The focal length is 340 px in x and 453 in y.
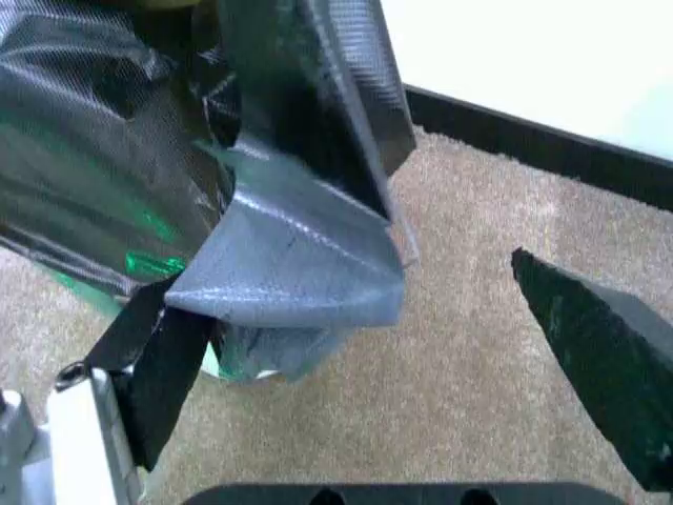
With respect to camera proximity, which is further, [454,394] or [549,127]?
[549,127]

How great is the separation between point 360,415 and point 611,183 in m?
0.442

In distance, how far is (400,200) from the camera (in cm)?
48.0

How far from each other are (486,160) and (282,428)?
1.353 ft

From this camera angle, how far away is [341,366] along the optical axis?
1.195 feet

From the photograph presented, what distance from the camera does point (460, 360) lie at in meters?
0.366

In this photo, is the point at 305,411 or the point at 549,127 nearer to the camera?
the point at 305,411

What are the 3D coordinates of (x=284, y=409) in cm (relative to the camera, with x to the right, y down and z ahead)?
(-4.9, 11.5, 34.5)

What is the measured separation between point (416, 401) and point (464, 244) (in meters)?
0.177

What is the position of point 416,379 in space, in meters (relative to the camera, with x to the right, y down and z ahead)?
(0.088, 0.096, 0.357)

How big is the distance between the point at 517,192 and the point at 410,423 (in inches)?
12.18

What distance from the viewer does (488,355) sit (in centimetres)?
36.9

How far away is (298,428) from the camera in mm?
336

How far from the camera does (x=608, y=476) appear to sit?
309 millimetres

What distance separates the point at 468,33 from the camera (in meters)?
0.458

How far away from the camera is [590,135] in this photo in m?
0.464

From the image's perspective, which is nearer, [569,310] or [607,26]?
[569,310]

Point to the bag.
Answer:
(294, 262)
